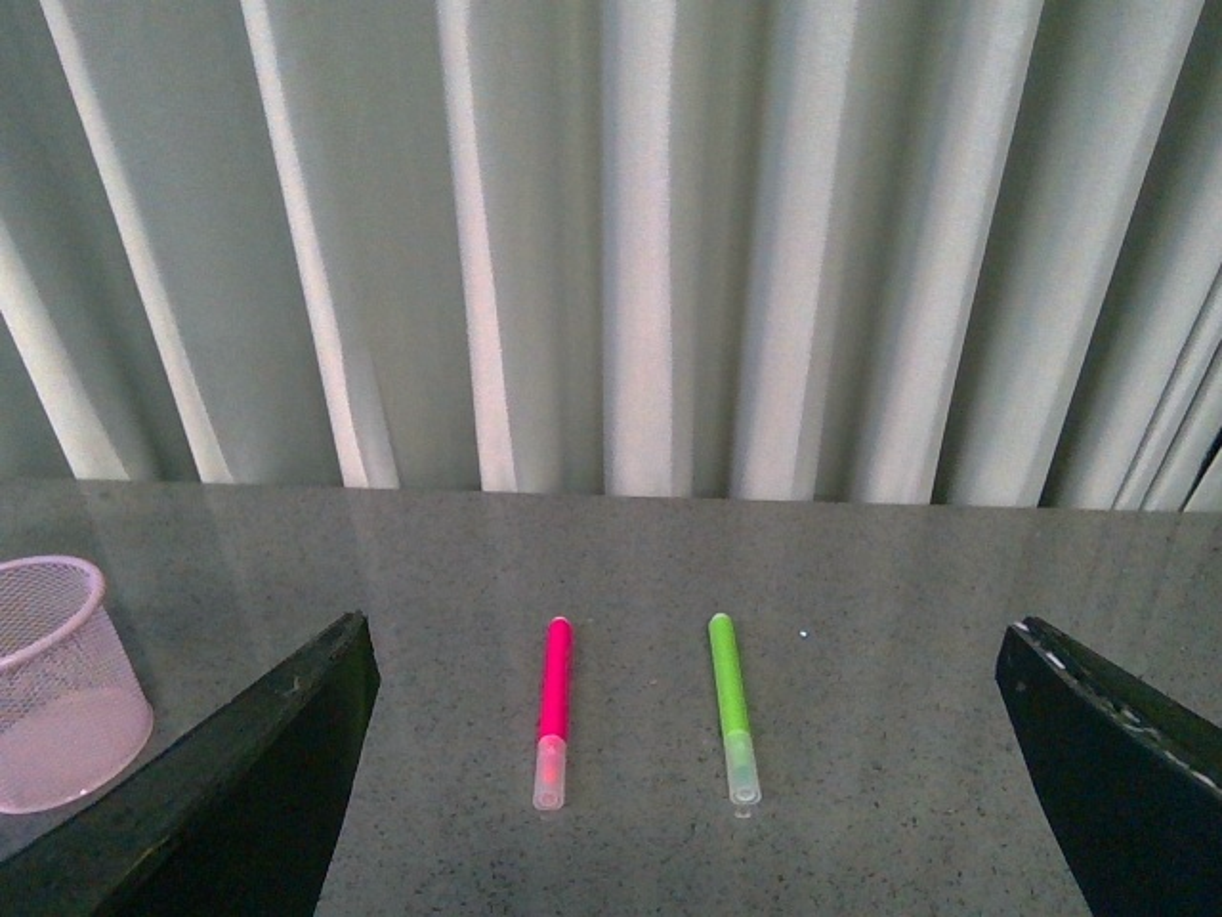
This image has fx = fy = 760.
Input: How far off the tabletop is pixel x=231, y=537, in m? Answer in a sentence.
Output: It's 0.000 m up.
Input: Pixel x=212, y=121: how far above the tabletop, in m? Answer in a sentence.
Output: Its height is 0.301 m.
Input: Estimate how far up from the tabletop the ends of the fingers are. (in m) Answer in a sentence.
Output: The drop is 0.266 m.
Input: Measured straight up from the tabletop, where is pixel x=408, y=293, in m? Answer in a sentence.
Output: It's 0.170 m up.
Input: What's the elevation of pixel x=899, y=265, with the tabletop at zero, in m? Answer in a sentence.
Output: Its height is 0.202 m.
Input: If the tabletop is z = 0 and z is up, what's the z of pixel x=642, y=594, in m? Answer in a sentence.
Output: Its height is 0.000 m.
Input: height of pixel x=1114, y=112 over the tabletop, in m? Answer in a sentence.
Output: Its height is 0.308 m.
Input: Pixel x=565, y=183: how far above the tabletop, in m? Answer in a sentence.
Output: Its height is 0.256 m.
